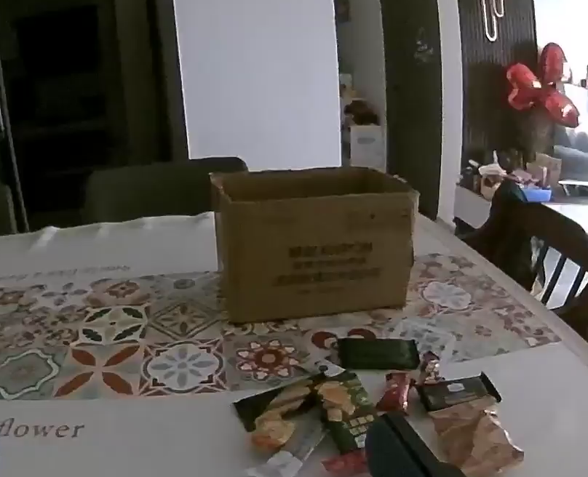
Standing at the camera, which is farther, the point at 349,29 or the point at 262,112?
the point at 349,29

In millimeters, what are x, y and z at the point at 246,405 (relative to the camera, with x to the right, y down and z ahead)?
(-39, 150, 384)

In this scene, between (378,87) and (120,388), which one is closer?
(120,388)

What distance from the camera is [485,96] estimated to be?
8.669ft

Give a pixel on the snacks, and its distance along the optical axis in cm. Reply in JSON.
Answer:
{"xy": [339, 418], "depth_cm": 34.8}

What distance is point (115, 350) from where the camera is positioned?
18.28 inches

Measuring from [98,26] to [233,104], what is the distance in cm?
65.7

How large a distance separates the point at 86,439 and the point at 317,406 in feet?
0.679

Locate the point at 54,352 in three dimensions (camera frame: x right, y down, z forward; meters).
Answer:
(-0.273, 0.130, 0.451)

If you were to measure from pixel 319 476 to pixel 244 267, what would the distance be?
9.85 inches

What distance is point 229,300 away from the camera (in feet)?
1.682

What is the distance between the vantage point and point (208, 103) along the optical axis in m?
1.587

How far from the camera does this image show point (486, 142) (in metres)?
2.750

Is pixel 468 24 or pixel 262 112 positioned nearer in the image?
pixel 262 112

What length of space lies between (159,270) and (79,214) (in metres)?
1.304

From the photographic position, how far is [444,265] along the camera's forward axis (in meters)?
0.702

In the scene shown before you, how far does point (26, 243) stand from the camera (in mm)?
797

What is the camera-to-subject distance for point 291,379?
0.429m
